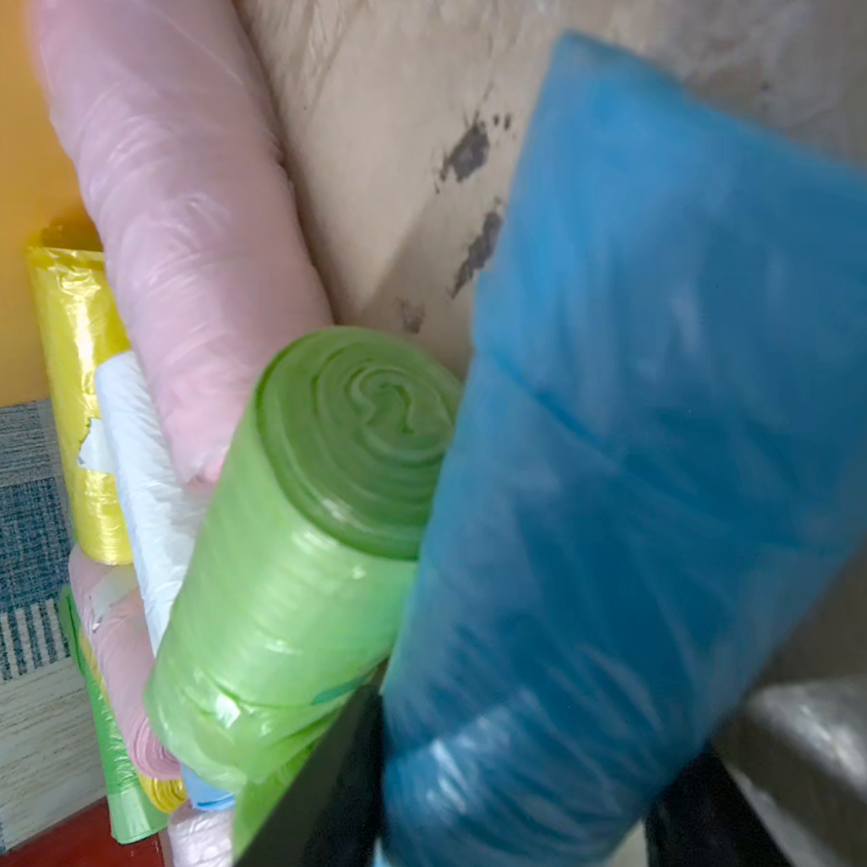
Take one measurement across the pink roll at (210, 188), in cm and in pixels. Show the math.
True size ≈ 4.9 cm
Edge pixels: (97, 228), (280, 164)
Size in pixels = sqrt((280 - 97)^2 + (228 - 164)^2) = 194 px
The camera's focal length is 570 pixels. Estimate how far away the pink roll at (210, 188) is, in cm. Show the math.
Depth = focal length * true size / size in pixels = 570 * 4.9 / 194 = 14.4 cm
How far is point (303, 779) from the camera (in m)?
0.072
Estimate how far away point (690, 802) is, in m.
0.070
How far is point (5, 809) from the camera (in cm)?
58.9
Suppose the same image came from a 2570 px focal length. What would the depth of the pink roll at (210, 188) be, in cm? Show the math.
Depth = focal length * true size / size in pixels = 2570 * 4.9 / 194 = 64.9 cm
